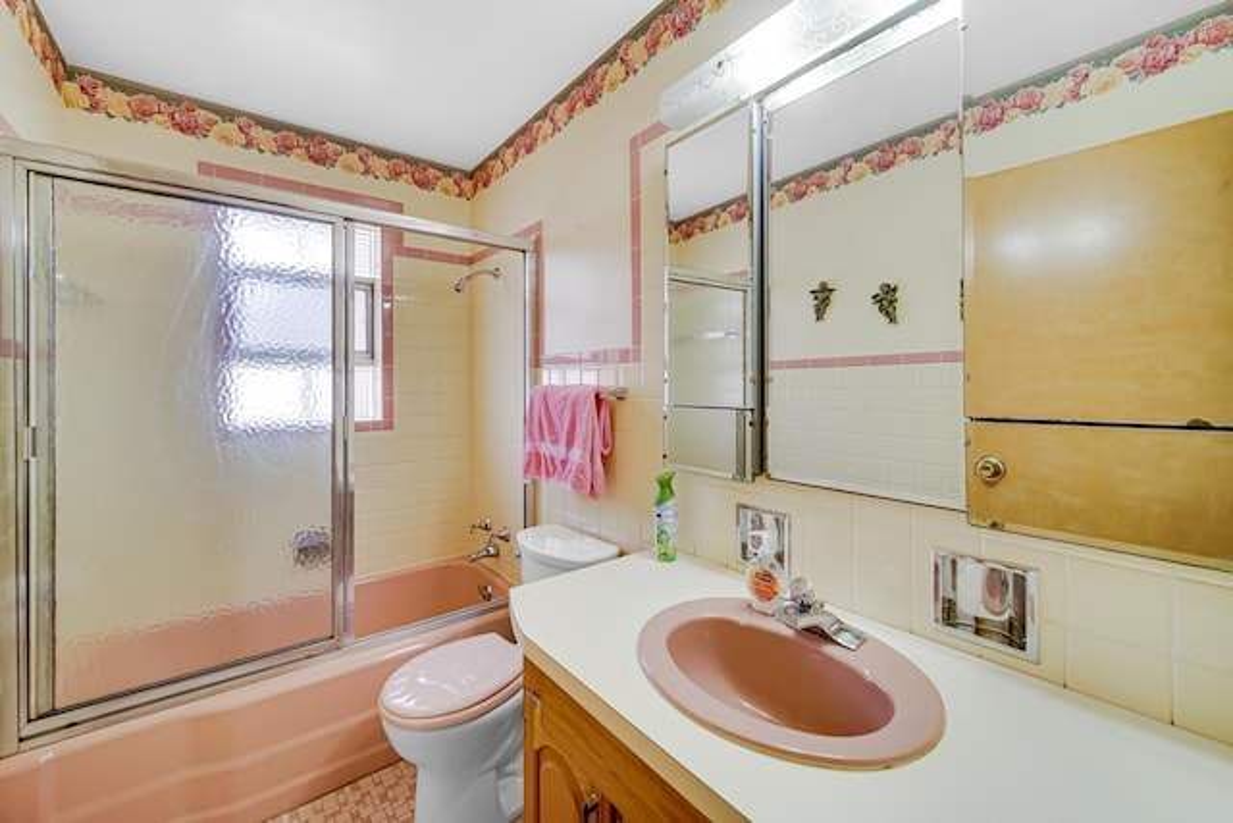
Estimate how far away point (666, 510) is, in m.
1.305
